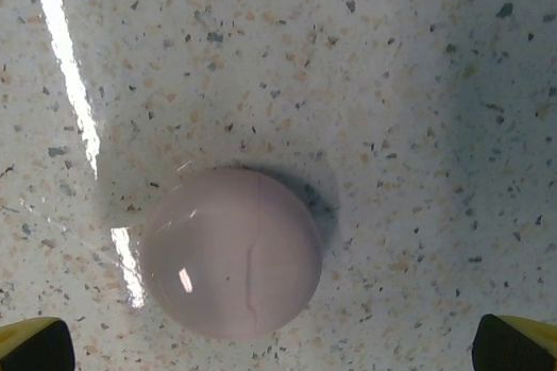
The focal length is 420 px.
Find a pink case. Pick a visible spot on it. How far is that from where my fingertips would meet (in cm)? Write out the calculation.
Where the fingertips would meet: at (272, 336), depth ≈ 9.3 cm
Pink case: at (234, 265), depth ≈ 10.8 cm
Ahead = object depth - fingertip depth = 10.8 - 9.3 = 1.5 cm
Right of the fingertips ≈ -1.0 cm
Down from the fingertips ≈ -1.3 cm
Total distance = √(ahead² + right² + down²) = √(1.5² + (-1.0)² + (-1.3)²) = 2.2 cm
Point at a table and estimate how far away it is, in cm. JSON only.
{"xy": [435, 50], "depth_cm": 10.8}
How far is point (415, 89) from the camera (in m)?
0.112
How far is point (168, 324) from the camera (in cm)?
13.6
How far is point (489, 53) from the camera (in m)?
0.109
